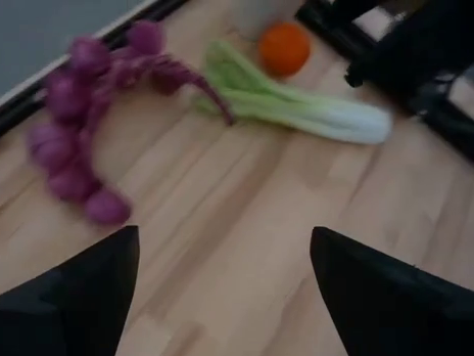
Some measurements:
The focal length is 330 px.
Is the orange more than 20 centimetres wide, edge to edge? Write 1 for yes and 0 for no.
0
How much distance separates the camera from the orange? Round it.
Maybe 49 centimetres.
